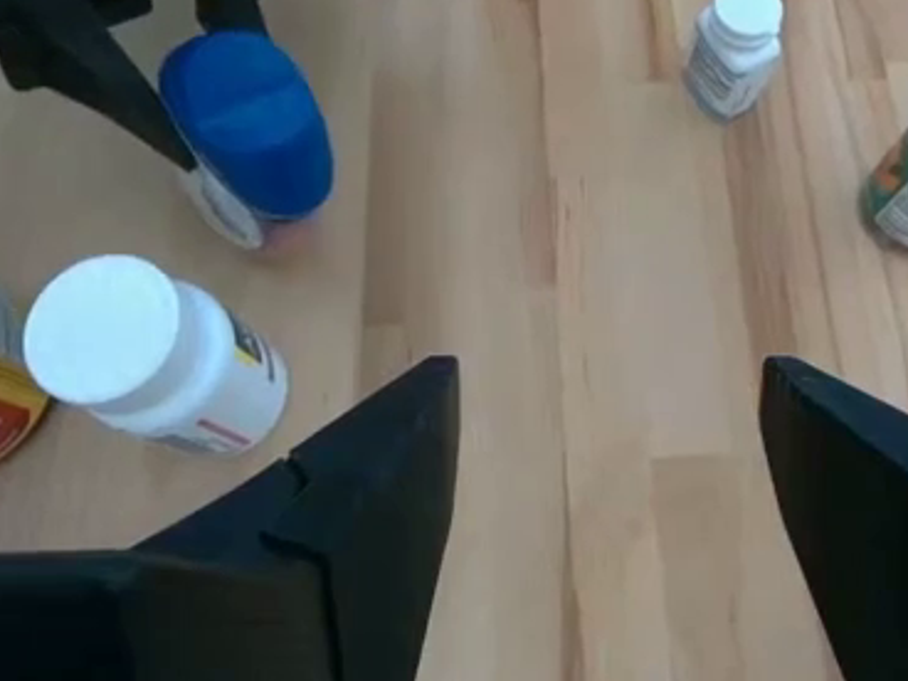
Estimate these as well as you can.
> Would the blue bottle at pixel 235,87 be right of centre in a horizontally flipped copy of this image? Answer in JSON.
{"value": "yes"}
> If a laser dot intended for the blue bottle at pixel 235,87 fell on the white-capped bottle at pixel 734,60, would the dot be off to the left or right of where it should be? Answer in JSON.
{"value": "right"}
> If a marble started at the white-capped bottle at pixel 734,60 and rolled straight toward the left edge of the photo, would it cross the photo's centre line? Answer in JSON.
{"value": "yes"}
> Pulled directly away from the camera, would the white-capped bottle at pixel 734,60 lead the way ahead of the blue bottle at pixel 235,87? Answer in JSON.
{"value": "yes"}
